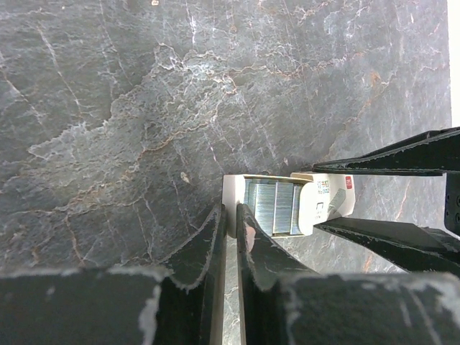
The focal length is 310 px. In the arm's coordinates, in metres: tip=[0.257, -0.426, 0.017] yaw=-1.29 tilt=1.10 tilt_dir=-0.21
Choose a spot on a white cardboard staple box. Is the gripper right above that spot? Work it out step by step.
White cardboard staple box: at (300, 200)
Where the gripper would land: (220, 211)
Offset right in the picture ≈ 0.040 m
Offset up in the picture ≈ 0.004 m
Picture right, in the arm's axes = (cos(yaw), sin(yaw)) = (cos(-1.29), sin(-1.29)) = (0.277, -0.961)
Picture up, in the arm's axes = (-sin(yaw), cos(yaw)) = (0.961, 0.277)
Move = offset right × picture right + offset up × picture up = 0.040 × (0.277, -0.961) + 0.004 × (0.961, 0.277) = (0.015, -0.037) m
Goal = tip + move = (0.257, -0.426) + (0.015, -0.037) = (0.272, -0.463) m
Distance to move = √(0.015² + (-0.037)²) = 0.040 m
Lined up (within 0.02 m)? 0.040 ≥ 0.02, so no
